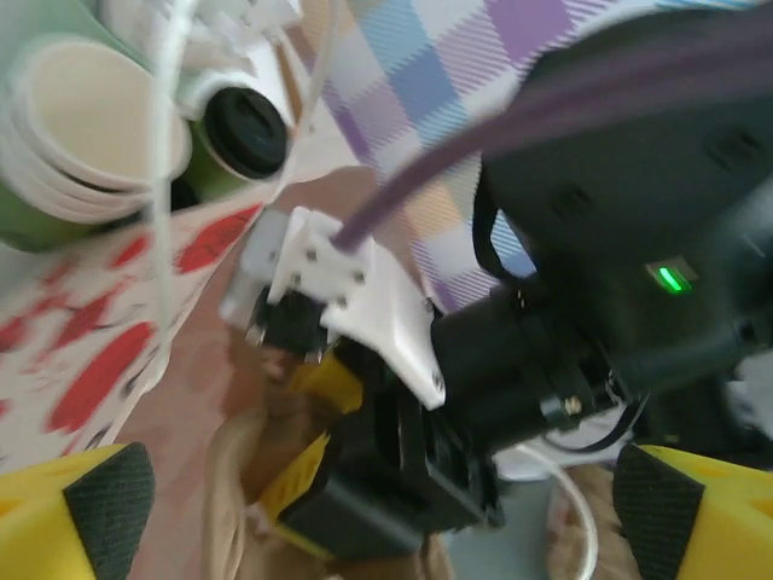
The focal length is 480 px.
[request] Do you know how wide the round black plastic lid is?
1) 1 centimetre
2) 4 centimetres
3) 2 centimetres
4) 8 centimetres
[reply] 4
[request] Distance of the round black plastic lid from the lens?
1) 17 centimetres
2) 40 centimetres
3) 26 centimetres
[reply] 2
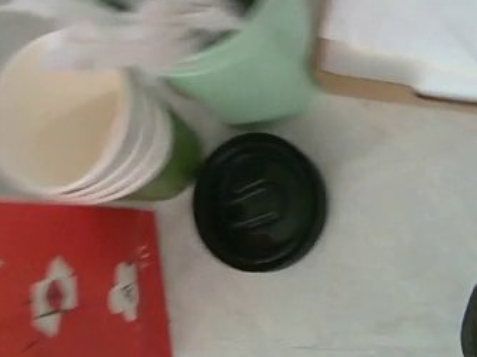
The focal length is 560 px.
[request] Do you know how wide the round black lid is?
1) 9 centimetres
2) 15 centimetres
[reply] 1
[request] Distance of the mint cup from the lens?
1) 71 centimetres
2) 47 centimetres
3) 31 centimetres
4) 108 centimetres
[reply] 3
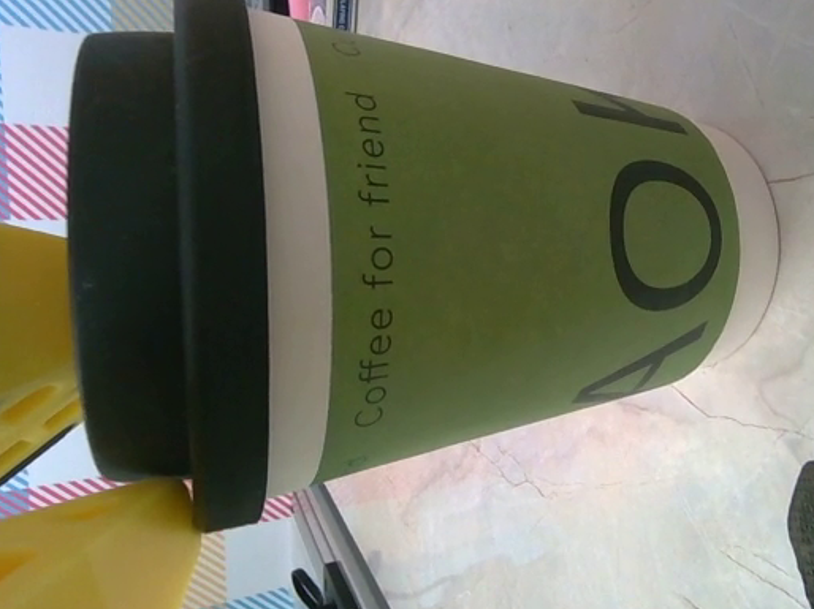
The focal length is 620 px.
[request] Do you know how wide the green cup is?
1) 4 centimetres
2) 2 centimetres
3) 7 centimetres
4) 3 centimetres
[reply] 3
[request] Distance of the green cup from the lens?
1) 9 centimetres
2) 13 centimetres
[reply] 1
